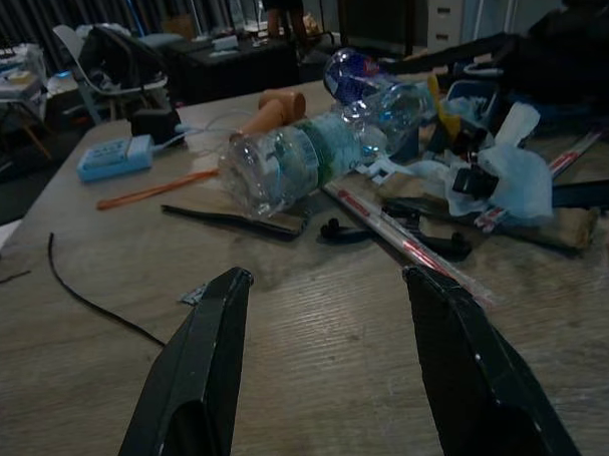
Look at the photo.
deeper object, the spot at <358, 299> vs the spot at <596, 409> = The spot at <358, 299>.
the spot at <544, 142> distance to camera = 36.8 cm.
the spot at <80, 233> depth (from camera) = 36.8 cm.
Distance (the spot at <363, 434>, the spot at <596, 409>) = 10.0 cm.
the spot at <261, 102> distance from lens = 49.5 cm.
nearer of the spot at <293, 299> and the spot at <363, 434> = The spot at <363, 434>.
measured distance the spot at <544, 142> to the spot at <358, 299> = 25.0 cm.
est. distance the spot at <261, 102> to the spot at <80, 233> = 25.1 cm.
